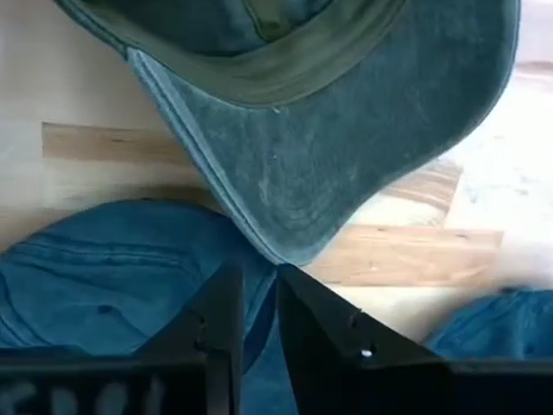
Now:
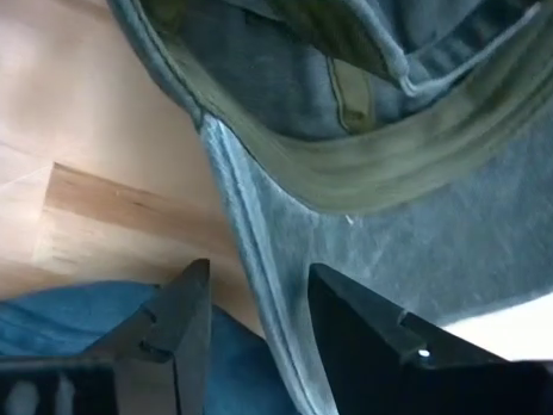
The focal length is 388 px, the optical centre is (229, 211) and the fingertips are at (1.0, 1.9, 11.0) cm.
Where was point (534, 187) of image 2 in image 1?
[428, 51]
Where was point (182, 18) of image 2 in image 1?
out of view
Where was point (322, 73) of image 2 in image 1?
out of view
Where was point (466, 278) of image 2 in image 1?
[394, 141]
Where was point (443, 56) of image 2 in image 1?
out of view
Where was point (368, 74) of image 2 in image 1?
out of view
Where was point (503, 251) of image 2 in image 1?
[417, 111]
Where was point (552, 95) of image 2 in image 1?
out of view
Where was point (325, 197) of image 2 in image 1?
[252, 95]
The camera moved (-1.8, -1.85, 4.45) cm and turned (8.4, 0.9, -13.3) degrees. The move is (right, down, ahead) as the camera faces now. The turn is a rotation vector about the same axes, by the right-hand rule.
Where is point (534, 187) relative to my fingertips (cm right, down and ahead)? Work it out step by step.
In image 1: (428, 51)
Lens distortion: small
Without the rotation = (428, 51) rotated by (-8.4, -0.9, 13.3) degrees = (436, 161)
Disparity in x = 436 − 534 = -98 px
Pixels from centre = 436 − 229 = 207 px
Depth = (focal length × move right − pixels from centre × move ahead) / disparity = (388 × (-1.8) − 207 × 4.45) / (-98) = (-698.4 − 921.15) / (-98) = -1619.55 / (-98) = 16.5 cm
Right of the camera ≈ 13.2 cm
Down from the camera ≈ -1.0 cm
From the fingertips = (right, down, depth) − fingertips = (13.2, -1.0, 16.5) − (1.0, 1.9, 11.0) = (12.2, -2.9, 5.5) cm
Would the fingertips close on that exact spot? no
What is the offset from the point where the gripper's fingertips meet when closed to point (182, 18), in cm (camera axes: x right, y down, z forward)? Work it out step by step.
In image 1: out of view, so can't triangulate
Depth ≈ 13.8 cm
Right of the camera = (x − centre x) × depth / focal length = (182 − 229) × 13.8 / 388 = -1.7 cm
Down from the camera = (y − centre y) × depth / focal length = (18 − 211) × 13.8 / 388 = -6.9 cm
From the fingertips = (right, down, depth) − fingertips = (-1.7, -6.9, 13.8) − (1.0, 1.9, 11.0) = (-2.7, -8.8, 2.8) cm
Would the fingertips close on that exact spot? no
